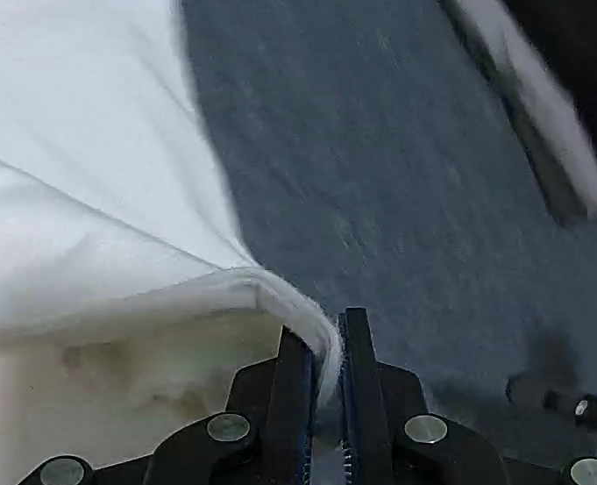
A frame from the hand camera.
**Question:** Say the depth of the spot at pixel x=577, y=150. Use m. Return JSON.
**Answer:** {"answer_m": 0.462}

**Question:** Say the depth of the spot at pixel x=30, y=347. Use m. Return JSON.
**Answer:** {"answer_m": 0.222}

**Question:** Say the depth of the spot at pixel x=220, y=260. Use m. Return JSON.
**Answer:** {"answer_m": 0.298}

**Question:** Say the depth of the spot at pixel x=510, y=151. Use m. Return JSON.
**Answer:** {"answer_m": 0.491}

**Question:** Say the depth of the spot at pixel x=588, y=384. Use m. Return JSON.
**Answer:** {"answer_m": 0.432}

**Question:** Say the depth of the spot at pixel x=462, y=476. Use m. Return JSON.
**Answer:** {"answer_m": 0.065}

